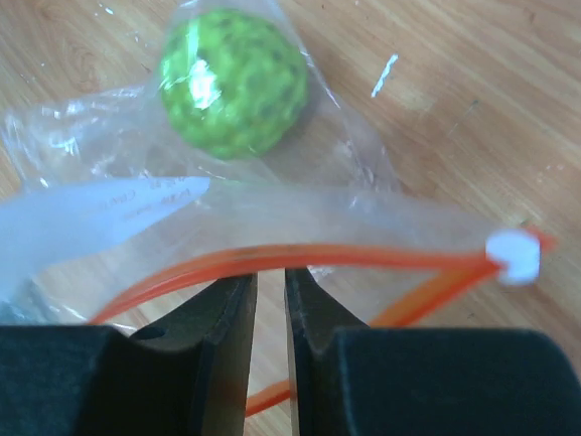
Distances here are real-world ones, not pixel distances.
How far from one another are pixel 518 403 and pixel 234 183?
231mm

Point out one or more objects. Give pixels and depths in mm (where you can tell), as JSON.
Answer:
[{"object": "white slider", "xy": [511, 256]}, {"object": "green leafy ball", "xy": [233, 82], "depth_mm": 183}]

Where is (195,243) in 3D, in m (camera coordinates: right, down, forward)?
(-0.063, 0.017, 0.260)

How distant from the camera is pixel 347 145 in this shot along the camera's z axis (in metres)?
0.228

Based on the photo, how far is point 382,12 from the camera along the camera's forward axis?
0.220m

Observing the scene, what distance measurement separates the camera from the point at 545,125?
192mm

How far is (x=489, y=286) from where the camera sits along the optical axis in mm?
201

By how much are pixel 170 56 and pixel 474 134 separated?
16.0cm

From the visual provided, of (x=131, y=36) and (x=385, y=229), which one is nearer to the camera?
(x=385, y=229)

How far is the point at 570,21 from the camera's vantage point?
0.617 ft

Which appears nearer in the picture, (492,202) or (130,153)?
(492,202)

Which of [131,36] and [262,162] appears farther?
[131,36]

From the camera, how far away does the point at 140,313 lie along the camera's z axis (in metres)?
0.281

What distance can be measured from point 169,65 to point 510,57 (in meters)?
0.172

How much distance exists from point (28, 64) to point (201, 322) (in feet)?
1.161

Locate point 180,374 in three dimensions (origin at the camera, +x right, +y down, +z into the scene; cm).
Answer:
(-1.3, 1.9, 4.8)

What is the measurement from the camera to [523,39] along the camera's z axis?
0.641 feet

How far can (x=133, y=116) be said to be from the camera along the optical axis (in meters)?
0.282
